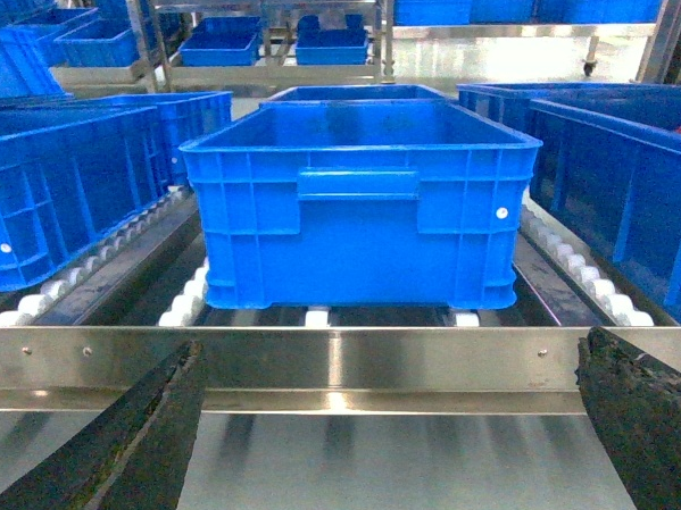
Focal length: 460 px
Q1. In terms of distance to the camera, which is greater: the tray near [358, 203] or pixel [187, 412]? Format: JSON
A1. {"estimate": "tray near [358, 203]"}

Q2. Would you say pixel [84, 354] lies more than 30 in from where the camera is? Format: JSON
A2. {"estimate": false}

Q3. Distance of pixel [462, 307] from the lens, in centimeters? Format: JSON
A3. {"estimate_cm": 43.8}

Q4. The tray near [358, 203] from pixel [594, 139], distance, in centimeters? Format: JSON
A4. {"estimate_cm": 37.7}

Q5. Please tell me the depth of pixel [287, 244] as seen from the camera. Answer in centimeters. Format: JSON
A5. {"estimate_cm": 42.6}

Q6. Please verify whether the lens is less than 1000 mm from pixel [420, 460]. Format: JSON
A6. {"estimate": true}

